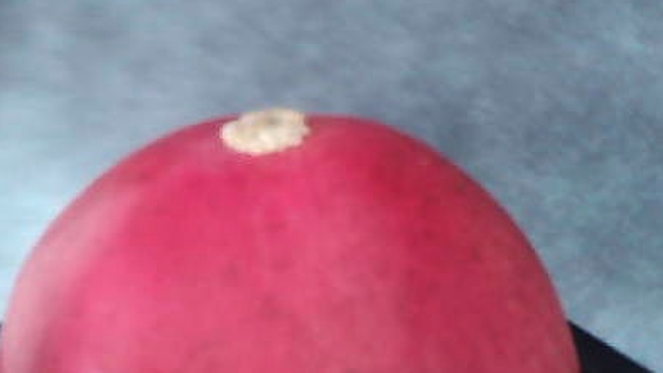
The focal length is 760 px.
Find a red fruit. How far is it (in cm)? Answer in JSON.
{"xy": [285, 341], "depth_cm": 7.4}
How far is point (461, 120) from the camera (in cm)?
14.5
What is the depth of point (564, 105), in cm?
14.0
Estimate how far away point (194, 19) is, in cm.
15.1
